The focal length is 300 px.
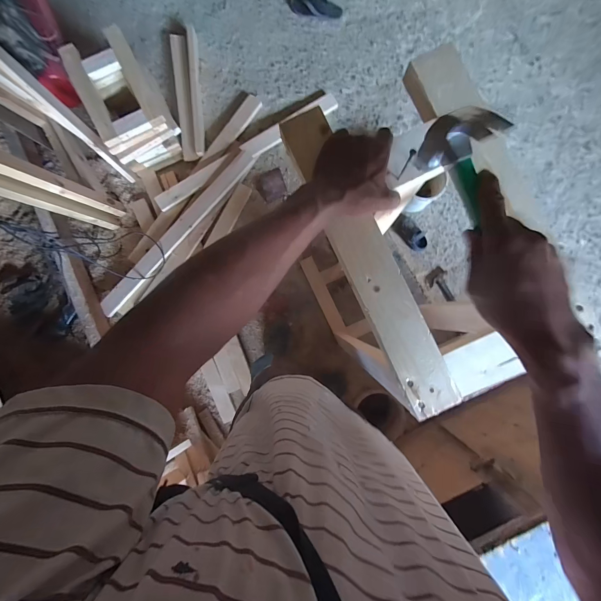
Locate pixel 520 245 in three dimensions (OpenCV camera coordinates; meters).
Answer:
(0.198, -0.049, 0.271)

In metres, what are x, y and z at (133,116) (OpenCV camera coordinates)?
(-0.669, -0.735, 1.206)

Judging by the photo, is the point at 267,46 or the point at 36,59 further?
the point at 267,46

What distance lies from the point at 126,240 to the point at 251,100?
34.12 inches

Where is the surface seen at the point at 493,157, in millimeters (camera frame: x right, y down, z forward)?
(892, -662, 1390)

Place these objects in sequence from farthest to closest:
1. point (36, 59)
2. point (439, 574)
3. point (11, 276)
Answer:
point (11, 276)
point (36, 59)
point (439, 574)

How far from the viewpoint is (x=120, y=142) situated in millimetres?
1191

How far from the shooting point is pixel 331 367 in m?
1.44

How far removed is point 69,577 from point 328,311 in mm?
1316

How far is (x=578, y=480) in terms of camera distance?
9.64 inches

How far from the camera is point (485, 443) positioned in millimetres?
1077

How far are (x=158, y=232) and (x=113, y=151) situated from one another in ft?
1.14

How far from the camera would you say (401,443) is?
123.7 centimetres

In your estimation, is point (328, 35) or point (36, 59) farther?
point (328, 35)

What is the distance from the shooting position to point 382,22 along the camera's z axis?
1.44 m

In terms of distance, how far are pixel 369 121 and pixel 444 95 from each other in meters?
1.20

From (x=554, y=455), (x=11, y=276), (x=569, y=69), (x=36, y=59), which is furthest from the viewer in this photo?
(x=569, y=69)

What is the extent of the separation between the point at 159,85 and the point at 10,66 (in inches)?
22.65

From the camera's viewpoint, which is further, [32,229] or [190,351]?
[32,229]

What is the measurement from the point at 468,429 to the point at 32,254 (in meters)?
2.03

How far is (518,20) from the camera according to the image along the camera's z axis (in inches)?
55.88

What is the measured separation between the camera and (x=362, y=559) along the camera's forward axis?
190 mm

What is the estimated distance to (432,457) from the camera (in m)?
1.08
